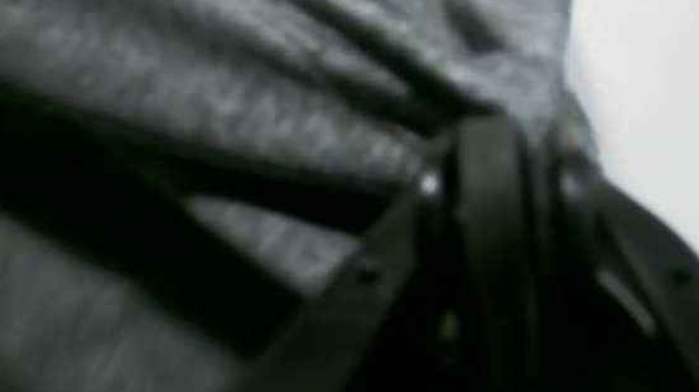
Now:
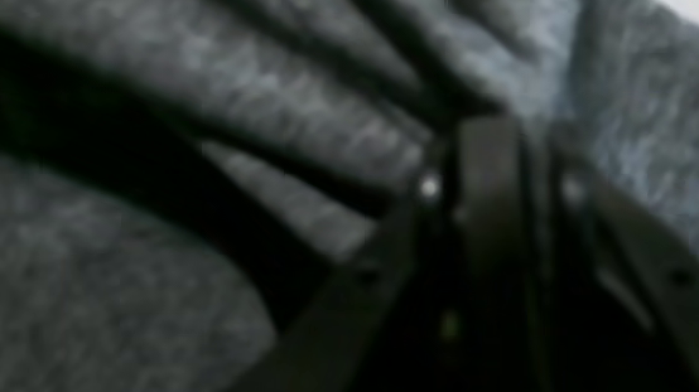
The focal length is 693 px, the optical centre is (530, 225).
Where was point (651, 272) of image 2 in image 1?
on the gripper
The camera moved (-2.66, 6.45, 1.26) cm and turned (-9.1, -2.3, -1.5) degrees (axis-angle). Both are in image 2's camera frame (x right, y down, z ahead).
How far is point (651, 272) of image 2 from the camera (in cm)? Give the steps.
In image 1: it moves with the camera, so can't triangulate
Depth by eye ≈ 8.5 cm
